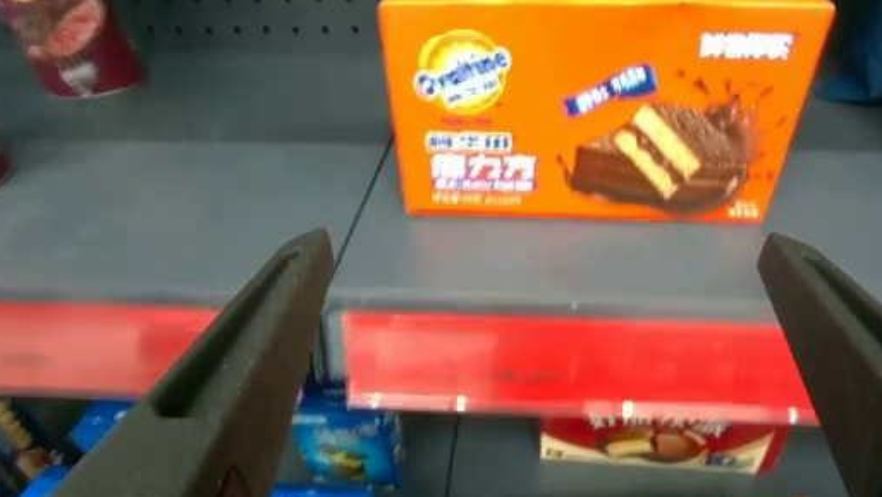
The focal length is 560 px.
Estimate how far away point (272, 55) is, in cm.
45.9
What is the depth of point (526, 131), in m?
0.250
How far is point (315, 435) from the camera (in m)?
0.554
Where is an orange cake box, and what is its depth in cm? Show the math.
Pixel: (599, 95)
Opposite edges: (389, 91), (801, 101)
Apparent span = √((801 - 389)² + (101 - 91)²) = 412 px
Actual span ≈ 17.5 cm
Distance from the camera = focal length × actual span / apparent span = 560 × 17.5 / 412 = 23.8 cm
